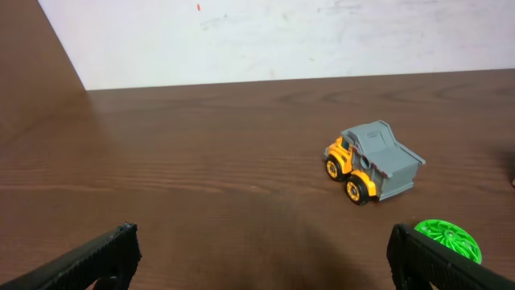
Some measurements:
From the camera's perspective, if the gripper moves sideways to knock the green disc aside, is the gripper side closest to the green disc its right or left?

right

Would pushing the green disc toward the gripper mean moving it leftward in the camera's view?

yes

Suppose the truck gets flicked horizontally so it leaves the picture as soon as possible. Does it go right or left?

right

